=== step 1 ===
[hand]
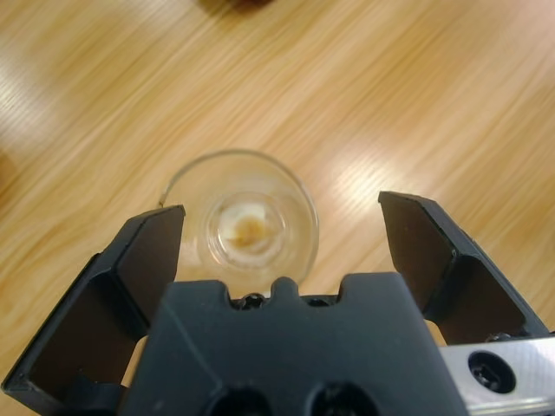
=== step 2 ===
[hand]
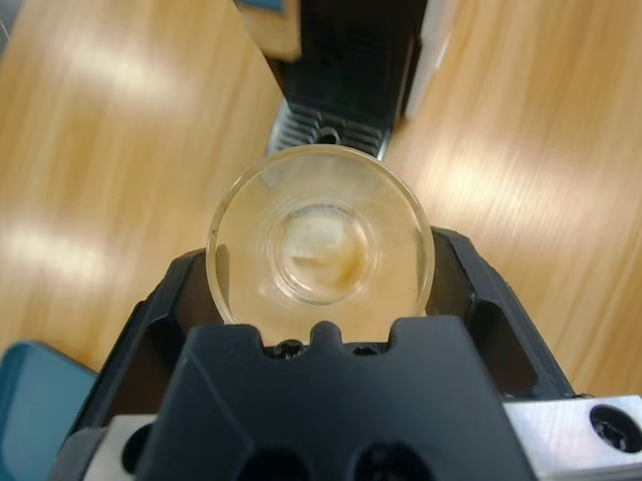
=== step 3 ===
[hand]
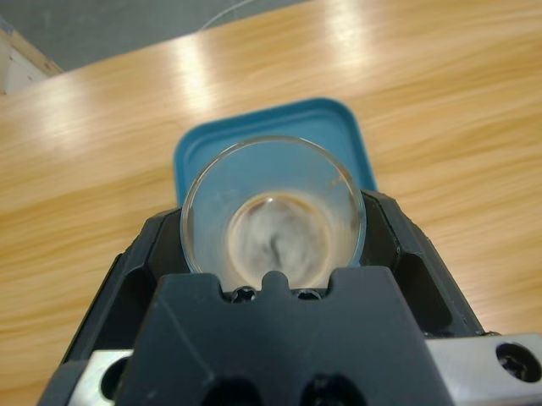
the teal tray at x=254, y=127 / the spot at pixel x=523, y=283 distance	26.0 centimeters.
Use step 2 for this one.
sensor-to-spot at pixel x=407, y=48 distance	13.3 centimeters.
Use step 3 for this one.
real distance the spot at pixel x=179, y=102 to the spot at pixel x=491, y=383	30.4 centimeters.
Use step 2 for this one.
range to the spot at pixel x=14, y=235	28.6 centimeters.
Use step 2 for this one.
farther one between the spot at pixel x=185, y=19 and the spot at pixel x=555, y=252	The spot at pixel x=185, y=19.
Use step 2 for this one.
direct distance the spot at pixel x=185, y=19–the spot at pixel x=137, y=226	18.8 centimeters.
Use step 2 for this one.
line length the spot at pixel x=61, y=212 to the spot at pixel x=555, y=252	42.5 centimeters.
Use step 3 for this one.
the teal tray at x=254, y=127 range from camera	24.4 centimeters.
